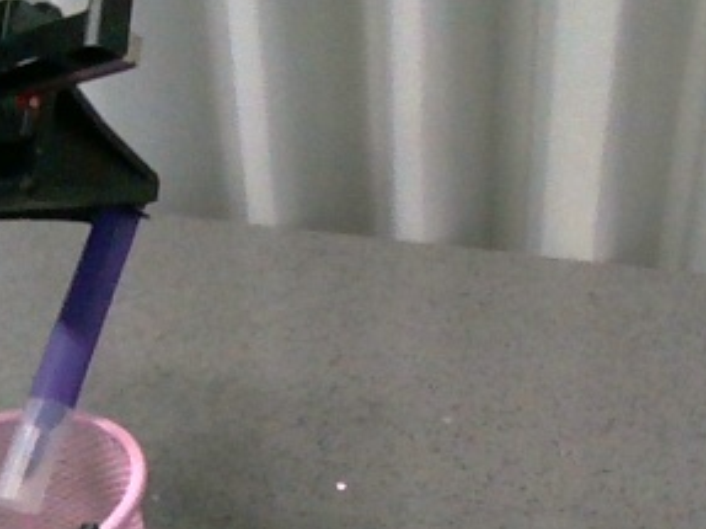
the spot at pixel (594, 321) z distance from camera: 59.5 centimetres.
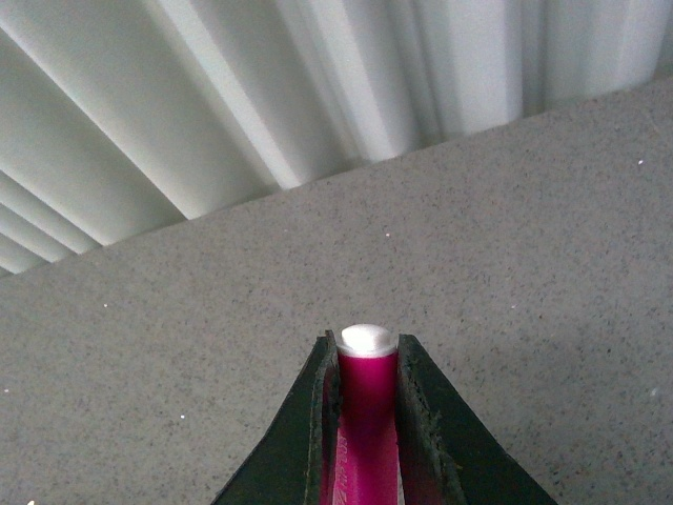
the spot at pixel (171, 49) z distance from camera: 38.7 centimetres.
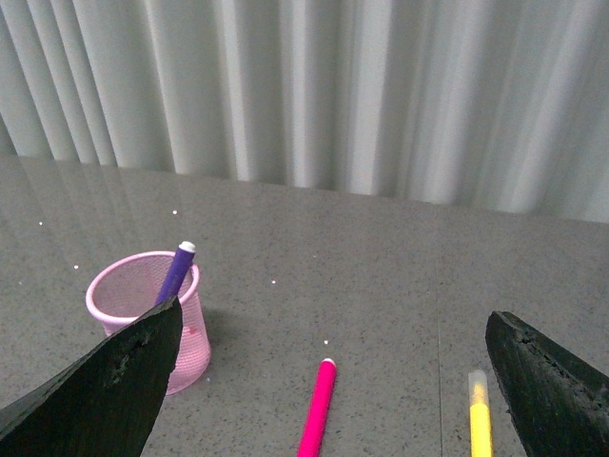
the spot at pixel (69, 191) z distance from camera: 67.8 centimetres.
